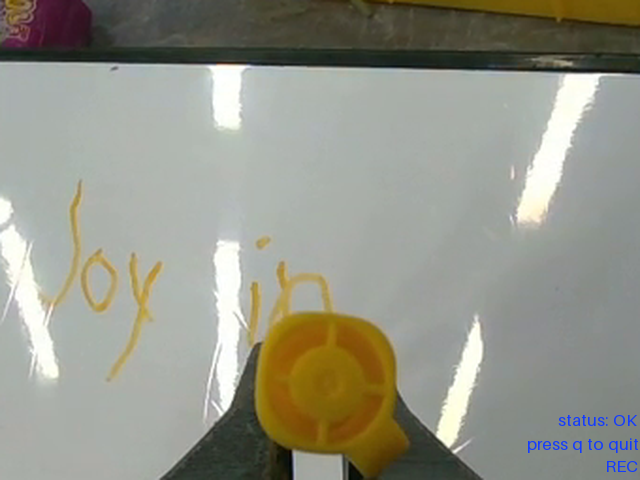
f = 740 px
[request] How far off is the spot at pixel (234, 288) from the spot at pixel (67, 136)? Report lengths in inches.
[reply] 3.6 inches.
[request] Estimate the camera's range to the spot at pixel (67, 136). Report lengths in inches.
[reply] 11.4 inches.
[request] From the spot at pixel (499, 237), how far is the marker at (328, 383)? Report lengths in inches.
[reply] 6.1 inches.
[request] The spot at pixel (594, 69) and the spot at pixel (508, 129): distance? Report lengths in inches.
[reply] 1.1 inches.
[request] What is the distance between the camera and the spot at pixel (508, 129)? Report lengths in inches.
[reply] 8.8 inches.
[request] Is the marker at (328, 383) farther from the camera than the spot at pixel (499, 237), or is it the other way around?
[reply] The spot at pixel (499, 237).
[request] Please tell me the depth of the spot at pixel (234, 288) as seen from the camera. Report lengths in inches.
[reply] 10.5 inches.
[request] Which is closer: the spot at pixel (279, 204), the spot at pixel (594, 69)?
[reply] The spot at pixel (594, 69).
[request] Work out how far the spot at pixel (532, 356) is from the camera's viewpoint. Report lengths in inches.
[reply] 8.9 inches.
